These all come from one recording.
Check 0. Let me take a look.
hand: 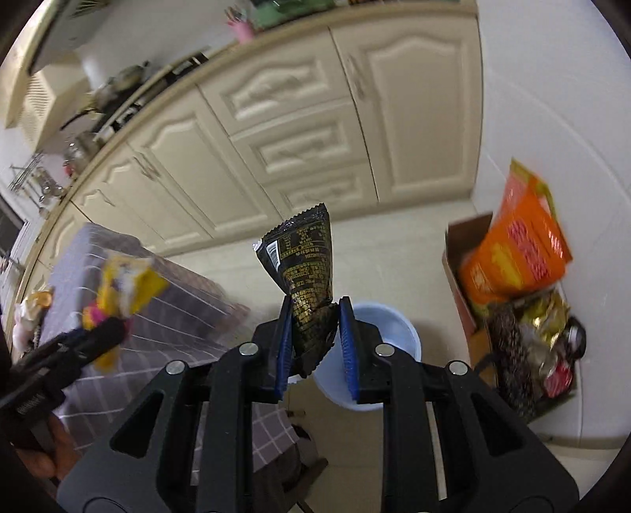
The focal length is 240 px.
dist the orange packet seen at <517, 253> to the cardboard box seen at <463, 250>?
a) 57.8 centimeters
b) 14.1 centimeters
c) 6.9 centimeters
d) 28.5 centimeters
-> d)
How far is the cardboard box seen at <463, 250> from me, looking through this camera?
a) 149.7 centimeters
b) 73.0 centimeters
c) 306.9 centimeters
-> b)
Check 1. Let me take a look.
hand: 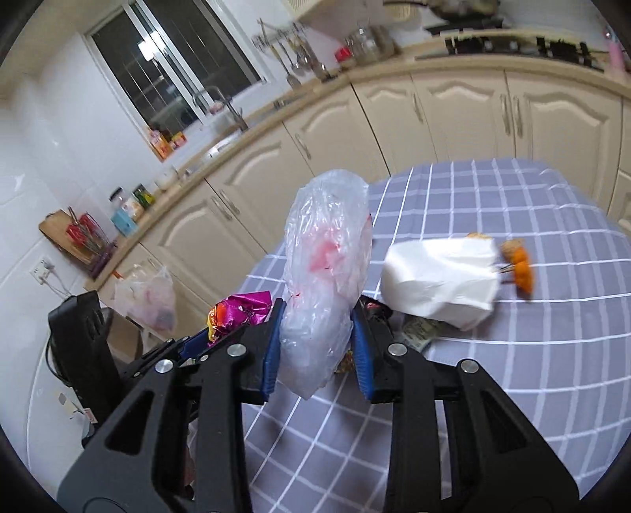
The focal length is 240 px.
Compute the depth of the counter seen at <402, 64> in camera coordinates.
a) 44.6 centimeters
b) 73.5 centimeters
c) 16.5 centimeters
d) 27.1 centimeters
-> b)
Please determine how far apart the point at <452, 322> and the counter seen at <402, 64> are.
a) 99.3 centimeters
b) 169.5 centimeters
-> a)
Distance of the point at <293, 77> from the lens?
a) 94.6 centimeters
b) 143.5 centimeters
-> b)
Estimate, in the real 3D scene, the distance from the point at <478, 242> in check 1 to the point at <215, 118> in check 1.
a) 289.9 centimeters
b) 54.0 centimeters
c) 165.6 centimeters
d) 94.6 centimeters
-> c)
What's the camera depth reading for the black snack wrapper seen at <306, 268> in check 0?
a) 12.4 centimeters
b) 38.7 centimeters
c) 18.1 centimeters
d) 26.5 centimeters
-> a)
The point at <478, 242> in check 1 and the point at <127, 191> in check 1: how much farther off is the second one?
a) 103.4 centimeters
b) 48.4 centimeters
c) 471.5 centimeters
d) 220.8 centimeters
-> a)
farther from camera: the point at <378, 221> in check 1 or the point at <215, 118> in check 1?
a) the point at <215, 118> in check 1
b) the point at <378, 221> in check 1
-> a)
